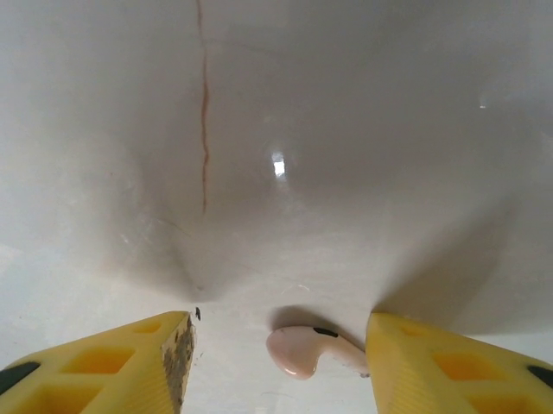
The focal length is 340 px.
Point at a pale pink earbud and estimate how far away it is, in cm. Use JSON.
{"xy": [296, 347], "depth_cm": 9.1}
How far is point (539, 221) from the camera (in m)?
0.063
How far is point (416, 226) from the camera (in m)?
0.068
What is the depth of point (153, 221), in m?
0.080
